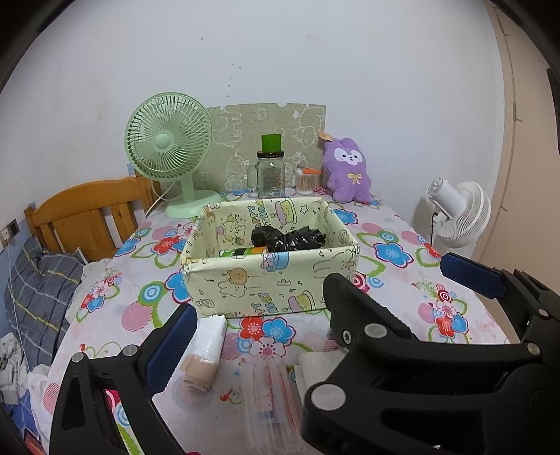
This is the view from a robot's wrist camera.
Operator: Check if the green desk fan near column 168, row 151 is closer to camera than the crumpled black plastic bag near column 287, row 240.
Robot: No
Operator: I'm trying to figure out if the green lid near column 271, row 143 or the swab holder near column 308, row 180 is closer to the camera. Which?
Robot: Looks like the green lid.
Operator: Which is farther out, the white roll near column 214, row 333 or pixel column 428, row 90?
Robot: Farther: pixel column 428, row 90
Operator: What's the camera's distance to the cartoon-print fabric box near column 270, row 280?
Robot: I'd say 230mm.
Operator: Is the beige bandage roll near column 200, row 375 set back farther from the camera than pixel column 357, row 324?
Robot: Yes
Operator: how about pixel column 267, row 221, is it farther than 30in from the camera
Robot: No
